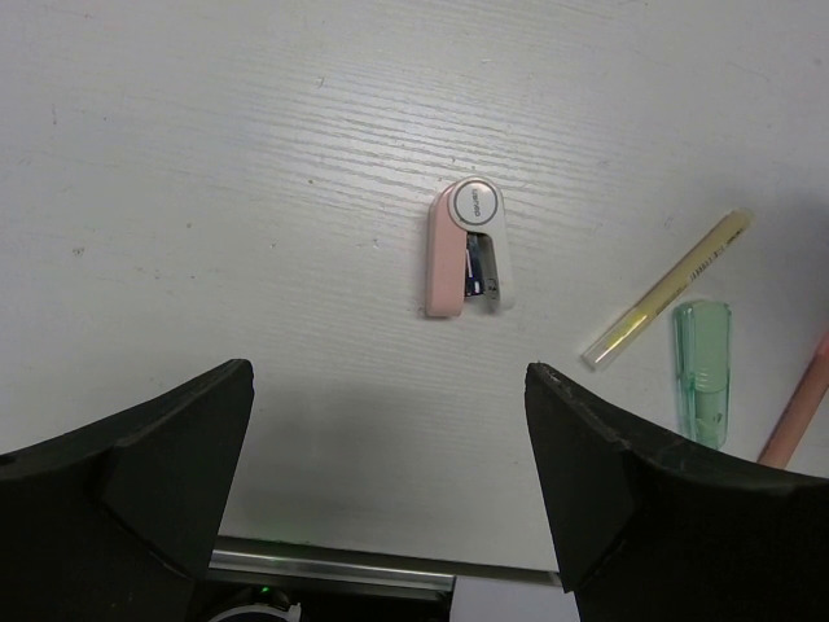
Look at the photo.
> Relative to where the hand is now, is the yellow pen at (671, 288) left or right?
right
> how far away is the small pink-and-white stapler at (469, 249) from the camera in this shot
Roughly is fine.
0.24 m
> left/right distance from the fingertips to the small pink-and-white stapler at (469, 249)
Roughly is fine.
right: 0.04 m
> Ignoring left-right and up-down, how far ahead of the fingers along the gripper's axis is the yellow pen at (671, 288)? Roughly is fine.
0.10 m
